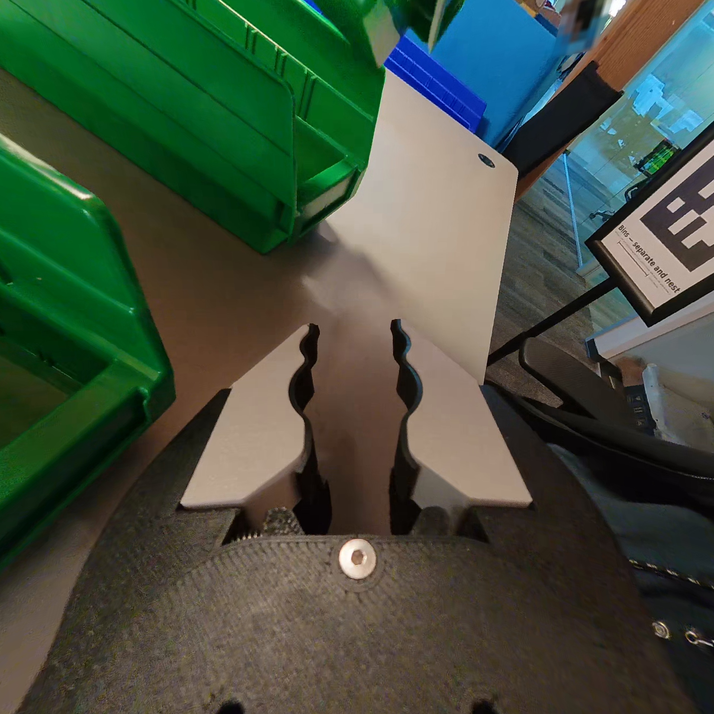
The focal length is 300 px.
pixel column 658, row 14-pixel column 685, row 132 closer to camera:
Pixel column 658, row 14.
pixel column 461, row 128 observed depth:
20.6 in.
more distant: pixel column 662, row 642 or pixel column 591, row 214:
Pixel column 591, row 214.
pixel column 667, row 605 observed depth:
7.5 in.
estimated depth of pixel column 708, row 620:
7.0 in.
